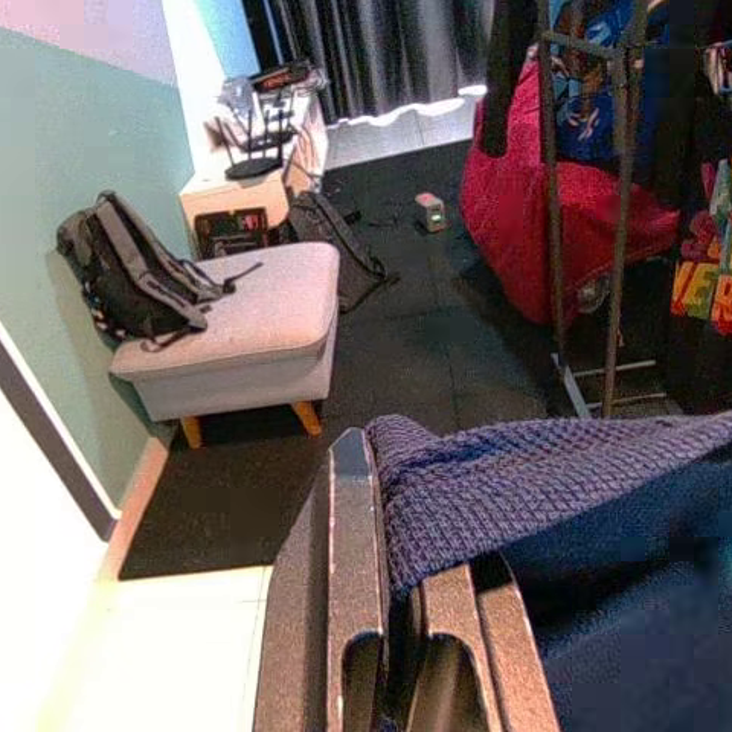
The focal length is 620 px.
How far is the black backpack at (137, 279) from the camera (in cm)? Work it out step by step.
True span ~ 34.3 cm
Opposite edges: (59, 228), (207, 326)
Span in pixels = sqrt((207 - 59)**2 + (326 - 228)**2) = 178 px
Depth = focal length * true span / span in pixels = 620 * 34.3 / 178 = 119.5 cm
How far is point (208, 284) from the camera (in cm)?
142.1
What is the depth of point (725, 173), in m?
0.86
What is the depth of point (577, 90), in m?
1.04
